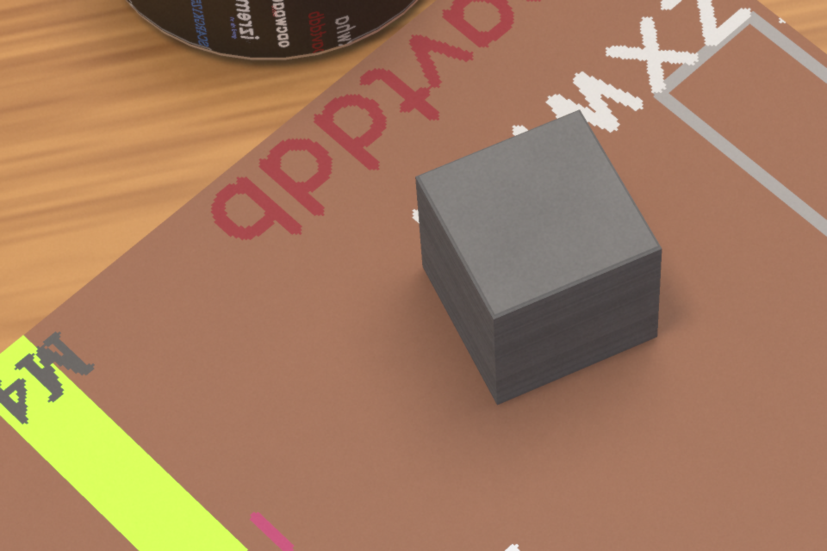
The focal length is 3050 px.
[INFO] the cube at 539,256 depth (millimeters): 620
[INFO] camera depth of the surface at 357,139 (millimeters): 681
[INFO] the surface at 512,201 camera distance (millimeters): 627
